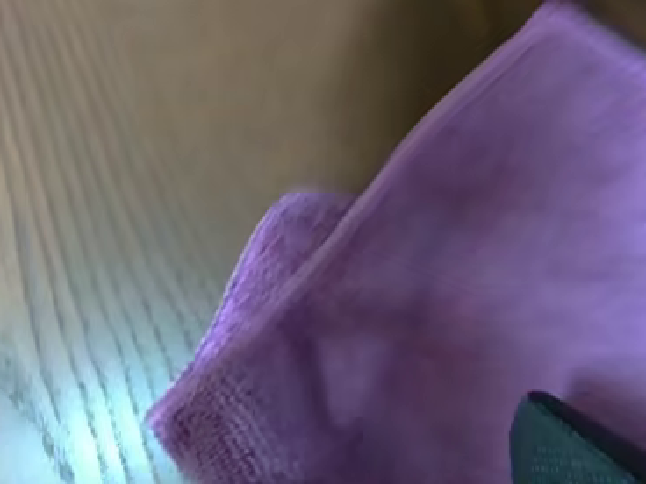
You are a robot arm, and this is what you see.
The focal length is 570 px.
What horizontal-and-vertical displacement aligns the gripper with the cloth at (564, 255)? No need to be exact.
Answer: 81 millimeters right, 4 millimeters up
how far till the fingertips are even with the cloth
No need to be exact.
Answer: about 57 millimeters
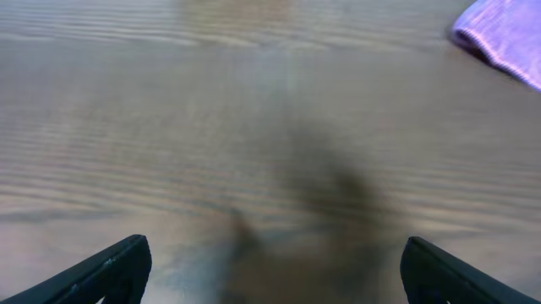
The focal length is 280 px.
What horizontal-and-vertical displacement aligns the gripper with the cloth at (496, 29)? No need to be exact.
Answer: 219 millimeters right, 64 millimeters up
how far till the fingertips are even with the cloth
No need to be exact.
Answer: about 221 millimeters
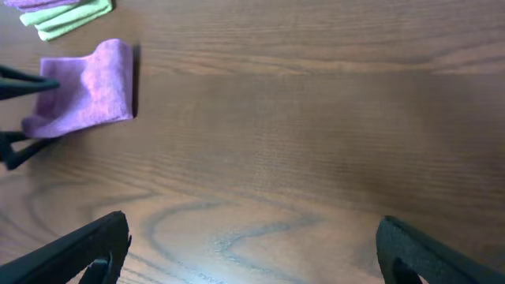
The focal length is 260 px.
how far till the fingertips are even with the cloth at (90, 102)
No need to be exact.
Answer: about 279 millimeters
